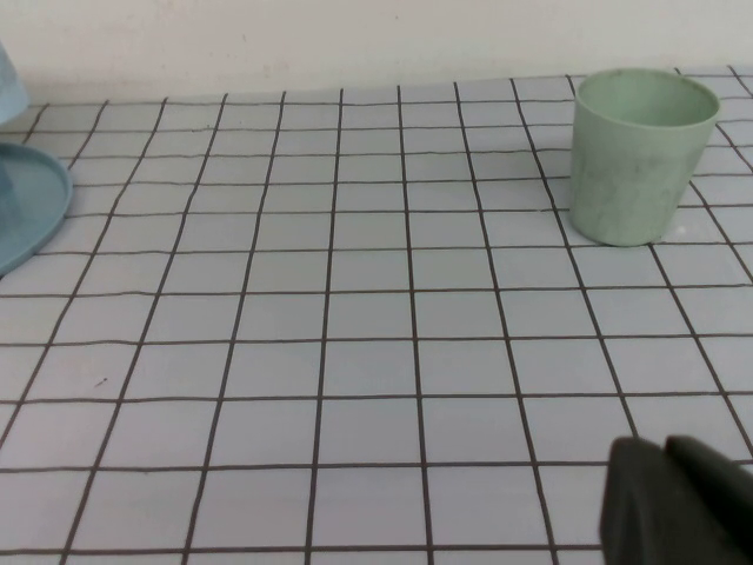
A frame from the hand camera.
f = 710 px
If you measured the green cup at pixel (640, 153) with a tape, what would you get along its longest side? 9.9 cm
